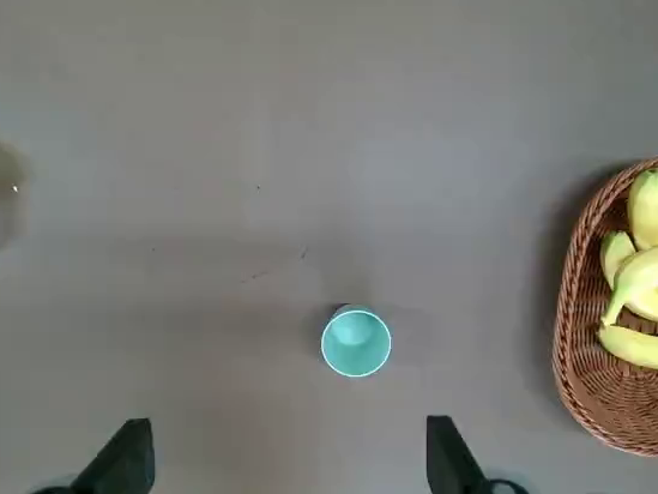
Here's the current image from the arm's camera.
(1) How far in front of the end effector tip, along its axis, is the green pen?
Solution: I can't find the green pen in this picture.
